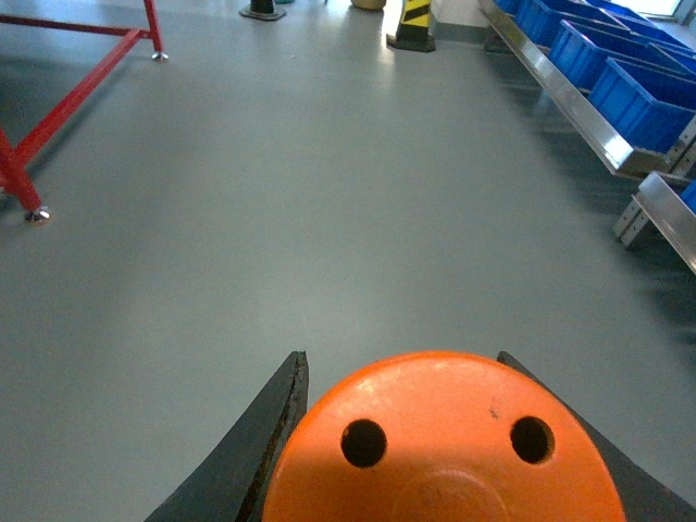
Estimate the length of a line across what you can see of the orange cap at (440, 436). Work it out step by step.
Real span ≈ 4.3 cm
Edges: (291, 436), (587, 436)
Apparent span = 587 − 291 = 296 px
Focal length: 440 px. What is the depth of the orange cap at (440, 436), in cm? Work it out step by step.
Depth = focal length × real span ÷ apparent span = 440 × 4.3 ÷ 296 = 6.4 cm
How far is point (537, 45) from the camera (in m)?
2.196
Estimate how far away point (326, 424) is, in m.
0.062
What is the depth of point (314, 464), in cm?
6.1
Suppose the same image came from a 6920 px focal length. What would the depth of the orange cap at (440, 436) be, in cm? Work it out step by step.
Depth = focal length × real span ÷ apparent span = 6920 × 4.3 ÷ 296 = 100.5 cm
